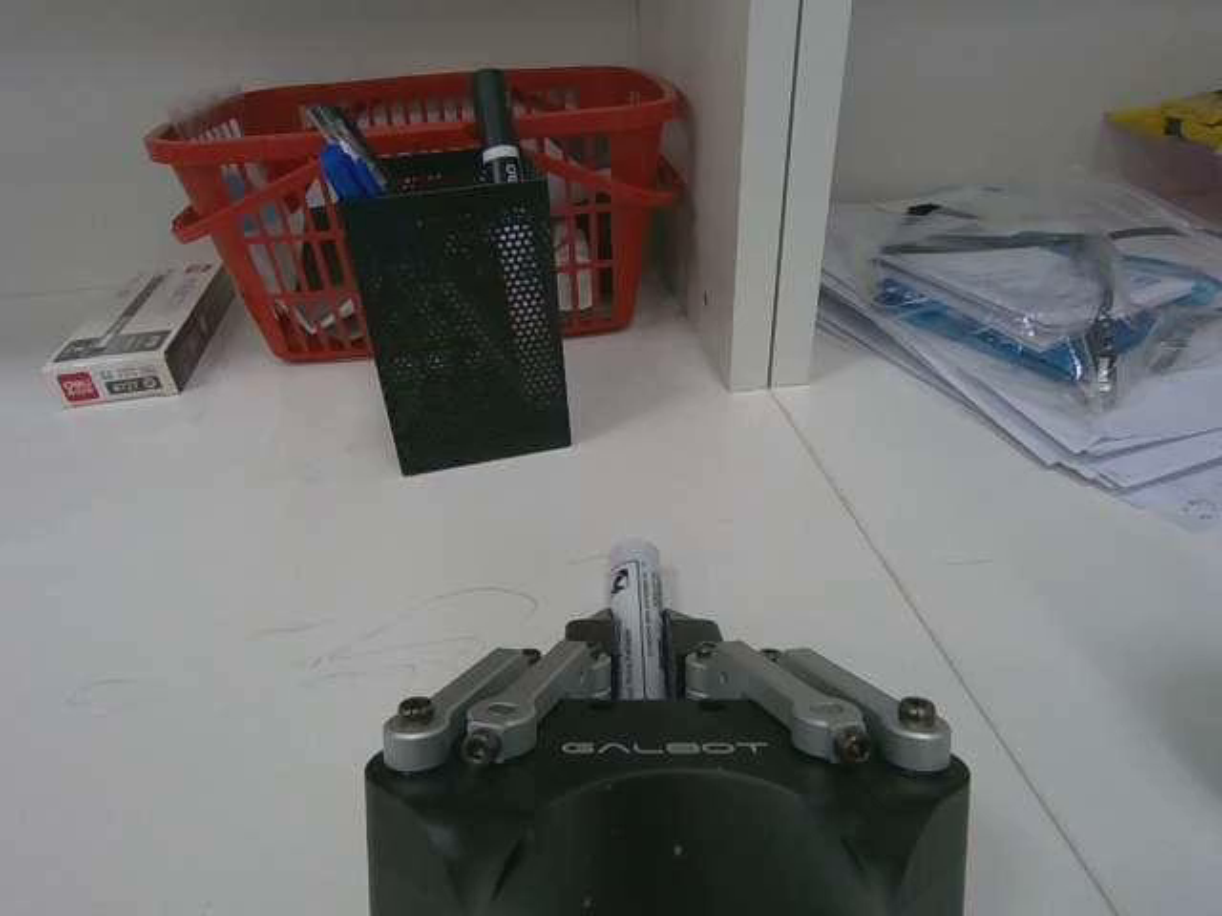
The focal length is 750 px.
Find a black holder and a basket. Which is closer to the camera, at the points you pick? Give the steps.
Black holder: pixel (451, 252), depth ≈ 26.0 cm
Basket: pixel (243, 161), depth ≈ 31.4 cm
Comparison: 26.0 < 31.4
Closer: black holder
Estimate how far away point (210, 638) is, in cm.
23.3
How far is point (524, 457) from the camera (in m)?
0.310
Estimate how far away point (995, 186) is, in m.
0.552
